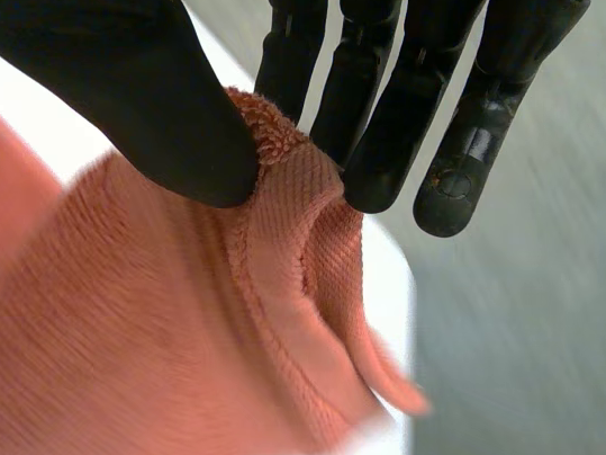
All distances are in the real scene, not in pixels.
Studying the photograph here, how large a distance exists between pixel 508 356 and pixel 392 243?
29.1 centimetres

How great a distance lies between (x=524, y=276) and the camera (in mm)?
654

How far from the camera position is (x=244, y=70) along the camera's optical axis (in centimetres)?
61.7

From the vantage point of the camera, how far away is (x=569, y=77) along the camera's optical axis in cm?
53.3

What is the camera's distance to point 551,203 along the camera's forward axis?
601mm

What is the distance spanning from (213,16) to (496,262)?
0.535m

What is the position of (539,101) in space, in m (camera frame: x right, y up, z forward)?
(0.298, 0.159, 0.553)

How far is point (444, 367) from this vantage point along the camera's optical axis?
0.758 meters

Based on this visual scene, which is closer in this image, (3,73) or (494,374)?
(3,73)

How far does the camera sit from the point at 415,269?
2.269 ft

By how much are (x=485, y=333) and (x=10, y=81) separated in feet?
2.286

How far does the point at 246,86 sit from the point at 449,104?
0.883 feet

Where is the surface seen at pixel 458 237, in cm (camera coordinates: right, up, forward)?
(22.9, -1.4, 65.3)

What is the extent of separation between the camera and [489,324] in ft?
2.302

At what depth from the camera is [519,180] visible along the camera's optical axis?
23.54 inches

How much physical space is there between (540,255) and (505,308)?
0.102 meters

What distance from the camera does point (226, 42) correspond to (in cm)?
60.7

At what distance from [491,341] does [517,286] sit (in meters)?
0.110

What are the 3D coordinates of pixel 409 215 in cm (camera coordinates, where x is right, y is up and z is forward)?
(15.8, 1.8, 65.7)
